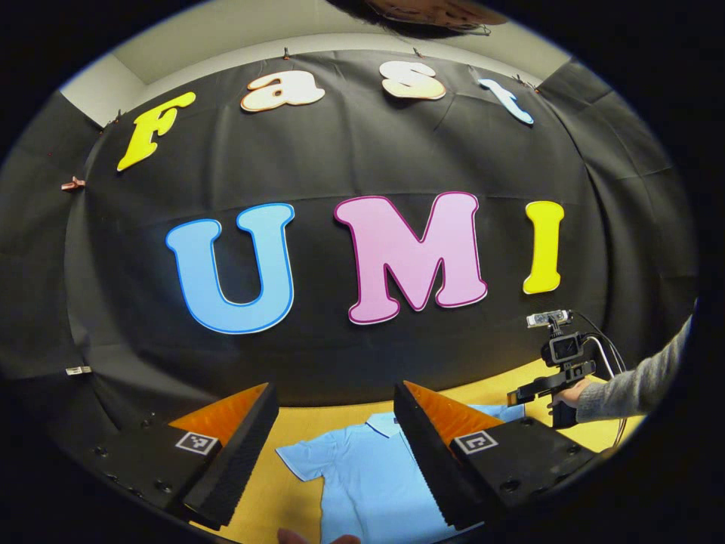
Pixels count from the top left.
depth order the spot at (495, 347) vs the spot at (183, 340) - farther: The spot at (495, 347)
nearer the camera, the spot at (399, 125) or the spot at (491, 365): The spot at (399, 125)
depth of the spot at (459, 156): 0.546 meters
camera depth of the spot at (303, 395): 0.595 meters
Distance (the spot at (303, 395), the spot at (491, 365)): 0.570 meters
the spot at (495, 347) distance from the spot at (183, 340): 0.871 meters
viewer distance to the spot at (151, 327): 0.468 meters
